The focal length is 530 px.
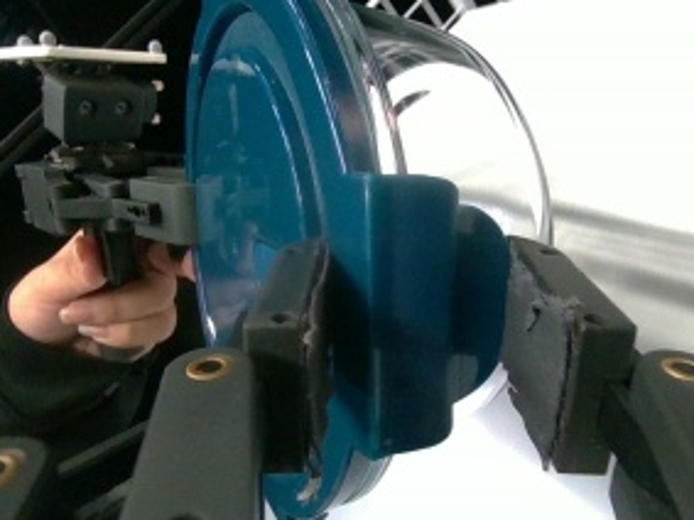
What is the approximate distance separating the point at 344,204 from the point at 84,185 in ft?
0.594

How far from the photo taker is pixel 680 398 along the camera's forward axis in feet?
0.205

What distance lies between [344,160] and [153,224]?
5.47 inches

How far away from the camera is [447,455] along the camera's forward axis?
1.269 ft

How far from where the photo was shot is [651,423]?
6.2 centimetres

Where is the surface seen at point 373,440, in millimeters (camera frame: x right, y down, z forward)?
(5, 32, 95)

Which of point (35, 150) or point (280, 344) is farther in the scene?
point (35, 150)

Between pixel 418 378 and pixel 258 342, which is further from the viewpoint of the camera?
pixel 418 378

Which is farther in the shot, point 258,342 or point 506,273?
point 506,273

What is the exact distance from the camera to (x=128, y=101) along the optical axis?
0.274 m

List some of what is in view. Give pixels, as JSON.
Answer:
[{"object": "lid", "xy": [261, 185]}]

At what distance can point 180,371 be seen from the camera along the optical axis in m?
0.071

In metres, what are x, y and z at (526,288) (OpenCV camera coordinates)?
(0.031, 0.005, 0.092)

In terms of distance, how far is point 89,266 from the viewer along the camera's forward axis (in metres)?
0.250

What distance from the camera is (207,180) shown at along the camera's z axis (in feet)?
0.721

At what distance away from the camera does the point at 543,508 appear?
0.318 meters

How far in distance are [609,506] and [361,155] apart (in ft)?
0.956
